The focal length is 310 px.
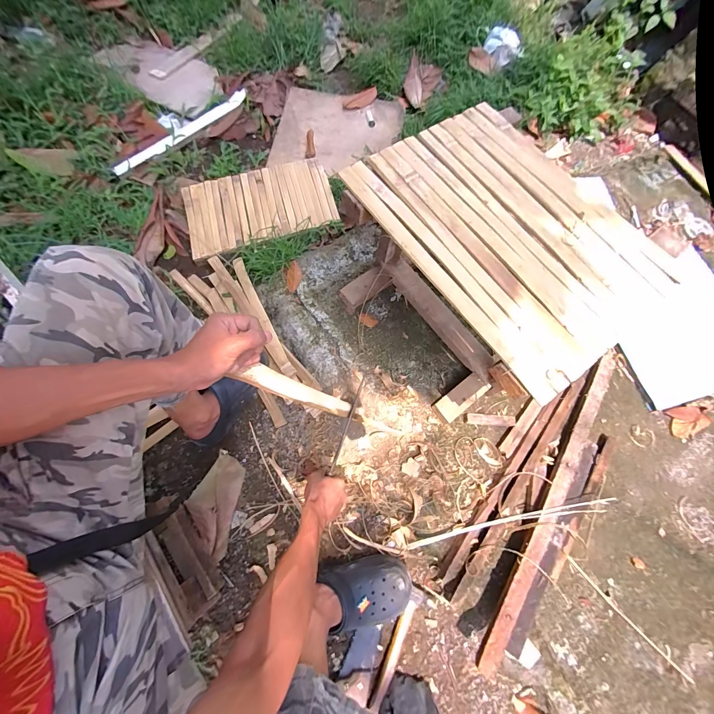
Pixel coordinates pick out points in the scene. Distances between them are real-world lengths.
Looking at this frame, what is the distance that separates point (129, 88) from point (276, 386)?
1.356 metres

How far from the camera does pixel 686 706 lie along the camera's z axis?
61.0 cm

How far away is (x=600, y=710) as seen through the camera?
0.606 meters

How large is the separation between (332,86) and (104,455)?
1.522 metres

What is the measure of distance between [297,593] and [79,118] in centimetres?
153.1

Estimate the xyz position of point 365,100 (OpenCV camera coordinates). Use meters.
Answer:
(0.032, -1.002, 1.206)

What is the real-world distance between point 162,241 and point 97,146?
0.448 meters

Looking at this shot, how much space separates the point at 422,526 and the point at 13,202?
146.9 cm

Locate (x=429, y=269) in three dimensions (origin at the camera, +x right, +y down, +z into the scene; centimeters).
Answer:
(11.7, -14.2, 50.1)

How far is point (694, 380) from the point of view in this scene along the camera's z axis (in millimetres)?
803

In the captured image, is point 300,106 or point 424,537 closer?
point 424,537

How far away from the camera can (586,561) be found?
689 mm

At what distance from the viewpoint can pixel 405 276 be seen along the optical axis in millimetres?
844

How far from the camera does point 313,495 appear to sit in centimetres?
58.8

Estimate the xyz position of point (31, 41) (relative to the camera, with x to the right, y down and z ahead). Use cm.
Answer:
(-115.5, -112.0, 109.3)

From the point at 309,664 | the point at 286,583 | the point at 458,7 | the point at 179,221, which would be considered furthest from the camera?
the point at 458,7

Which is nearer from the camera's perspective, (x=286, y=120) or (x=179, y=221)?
(x=179, y=221)

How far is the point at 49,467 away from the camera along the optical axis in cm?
36.2

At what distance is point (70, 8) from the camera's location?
3.758 ft

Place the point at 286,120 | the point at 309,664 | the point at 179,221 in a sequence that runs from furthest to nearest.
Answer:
1. the point at 286,120
2. the point at 179,221
3. the point at 309,664

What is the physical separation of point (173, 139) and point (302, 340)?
89.8 cm

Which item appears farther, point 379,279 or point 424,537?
point 379,279

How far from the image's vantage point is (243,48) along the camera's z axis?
1201 millimetres
